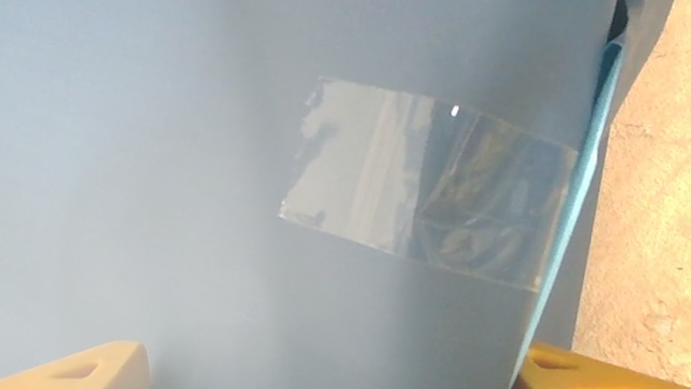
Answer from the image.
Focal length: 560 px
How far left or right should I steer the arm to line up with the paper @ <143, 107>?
Left 3.3 centimetres
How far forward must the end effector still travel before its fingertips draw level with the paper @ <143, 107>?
3.3 centimetres
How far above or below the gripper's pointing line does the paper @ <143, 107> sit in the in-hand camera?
Up 3.3 centimetres
